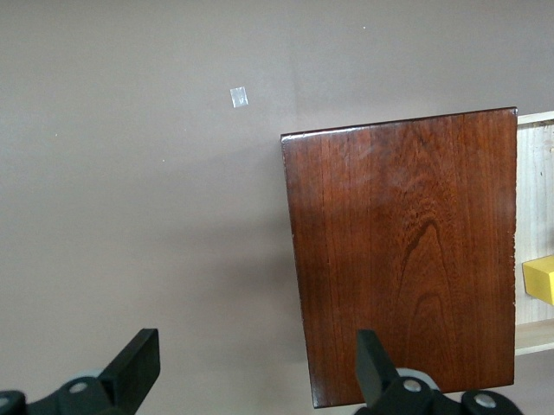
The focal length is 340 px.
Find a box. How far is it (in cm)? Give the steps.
Pixel: (406, 259)
Opposite edges: (296, 271), (514, 246)
Size in the image = sqrt((514 - 296)**2 + (271 - 246)**2) = 219 px
Physical size ~ 25.4 cm
Distance from the camera = focal length * physical size / size in the image = 340 * 25.4 / 219 = 39.4 cm
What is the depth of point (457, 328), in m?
0.405
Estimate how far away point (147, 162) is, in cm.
57.1
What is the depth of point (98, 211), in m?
0.586
